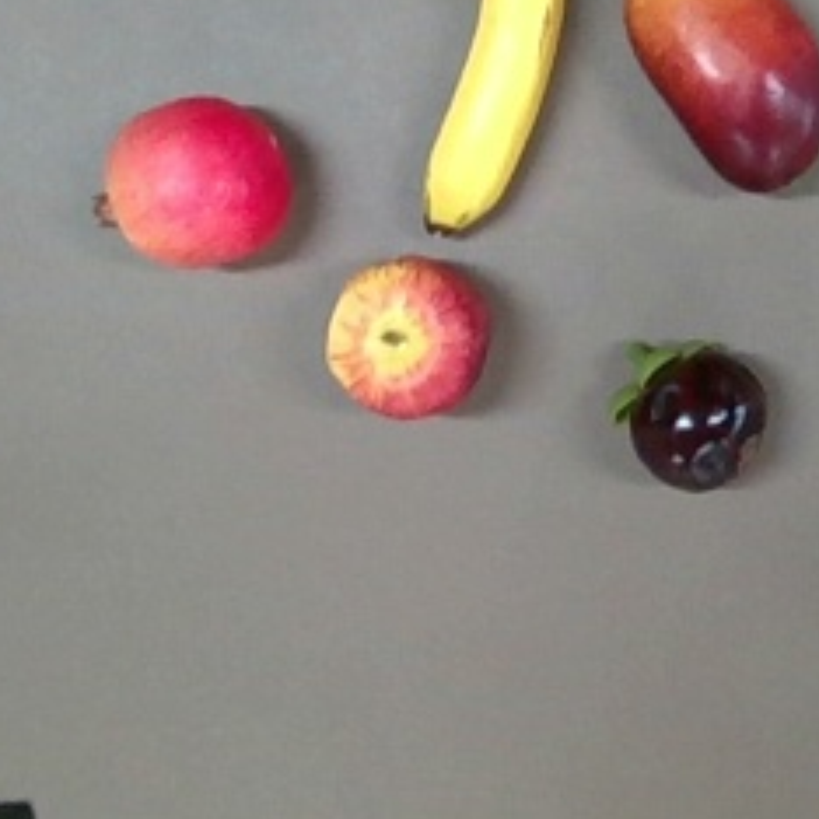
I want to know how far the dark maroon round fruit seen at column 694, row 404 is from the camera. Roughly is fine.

about 568 mm

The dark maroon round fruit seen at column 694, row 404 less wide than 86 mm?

yep

